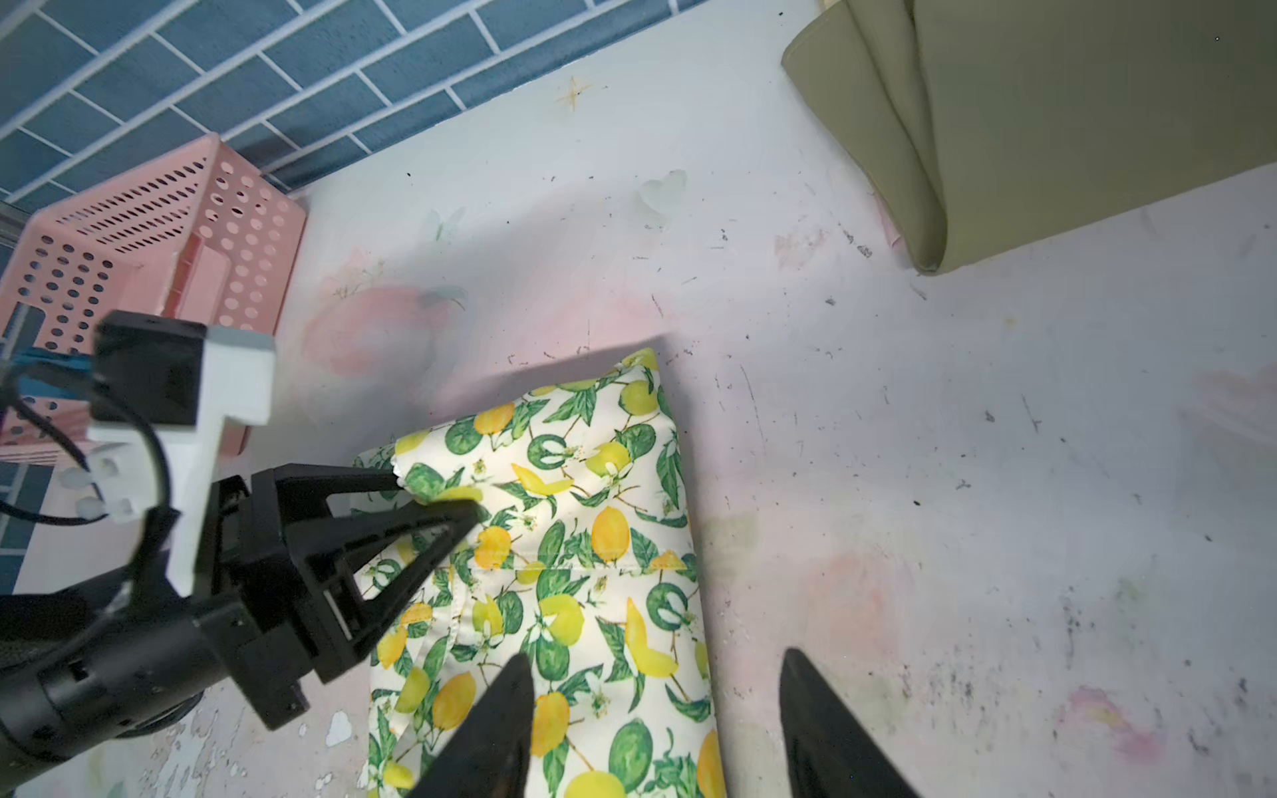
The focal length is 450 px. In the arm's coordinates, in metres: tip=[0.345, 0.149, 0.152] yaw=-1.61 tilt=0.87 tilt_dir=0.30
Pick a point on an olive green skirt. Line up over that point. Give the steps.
Olive green skirt: pixel (1071, 125)
Spot straight below the gripper: (750, 623)
Gap right in the image: about 0.149 m
Gap up in the image: about 0.178 m
Image right, in the arm's axes = (cos(yaw), sin(yaw)) = (cos(-1.61), sin(-1.61)) = (-0.039, -0.999)
Image up, in the arm's axes = (-sin(yaw), cos(yaw)) = (0.999, -0.039)
Move = gap right * image right + gap up * image up = 0.149 * (-0.039, -0.999) + 0.178 * (0.999, -0.039) = (0.172, -0.156) m
Goal = tip + move = (0.345, 0.149) + (0.172, -0.156) = (0.517, -0.007) m
Distance to move = sqrt(0.172^2 + (-0.156)^2) = 0.232 m
Already lined up (within 0.02 m)? 0.232 >= 0.02, so no
